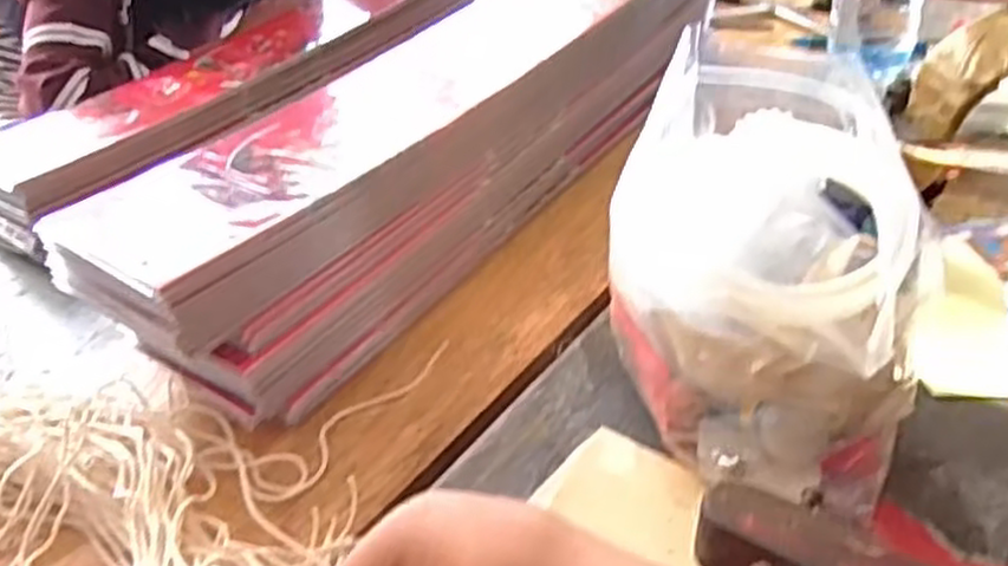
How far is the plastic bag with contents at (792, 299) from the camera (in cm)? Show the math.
Edges: (782, 56), (782, 498)
True span ≈ 19.9 cm
Span in the image = 498 - 56 = 442 px
Focal length ≈ 860 px
Depth = focal length * true span / span in the image = 860 * 19.9 / 442 = 38.7 cm
